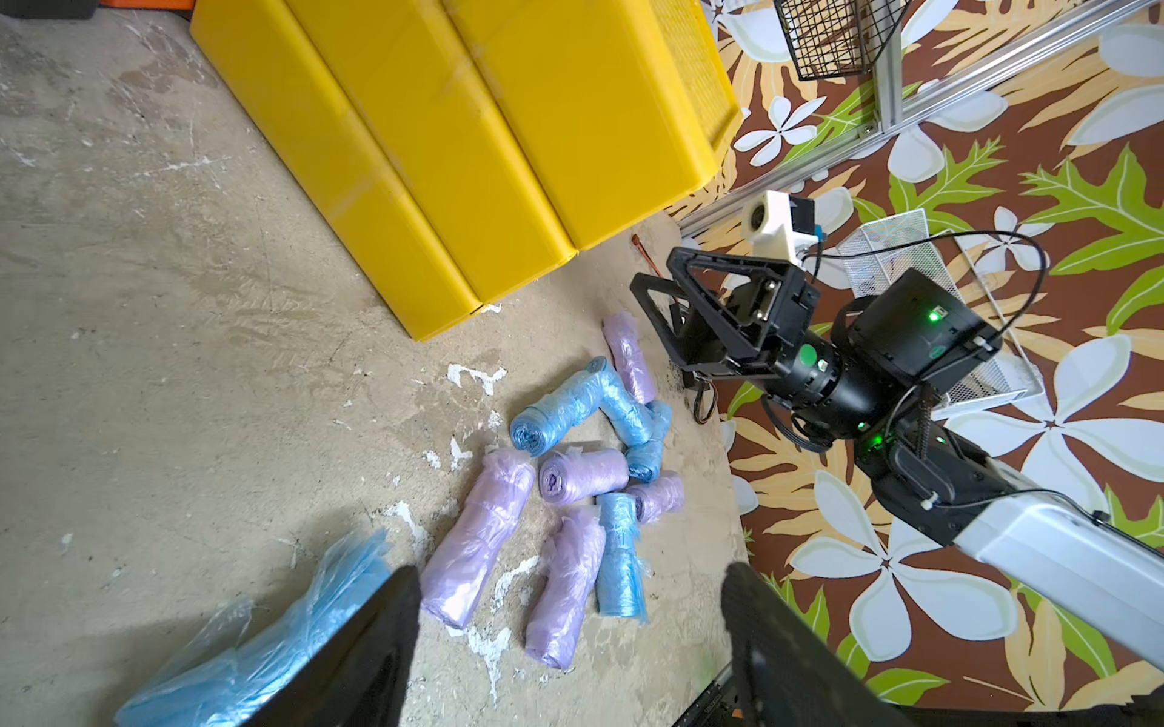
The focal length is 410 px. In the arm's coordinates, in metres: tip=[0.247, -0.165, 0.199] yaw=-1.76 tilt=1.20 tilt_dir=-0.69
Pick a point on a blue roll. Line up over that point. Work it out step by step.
Blue roll: pixel (265, 635)
Going straight down, the gripper lands at: (278, 590)
Error right in the image ≈ -0.009 m
Error up in the image ≈ -0.016 m
Image right, in the arm's axes = (cos(yaw), sin(yaw)) = (cos(-1.76), sin(-1.76)) = (-0.188, -0.982)
Image up, in the arm's axes = (-sin(yaw), cos(yaw)) = (0.982, -0.188)
Move = error right × image right + error up × image up = -0.009 × (-0.188, -0.982) + (-0.016) × (0.982, -0.188) = (-0.014, 0.012) m
New position = tip + move = (0.247, -0.165) + (-0.014, 0.012) = (0.233, -0.153) m
Length of the move = √((-0.014)² + 0.012²) = 0.018 m
Lined up to begin with (within 0.02 m)? 0.018 < 0.02, so yes
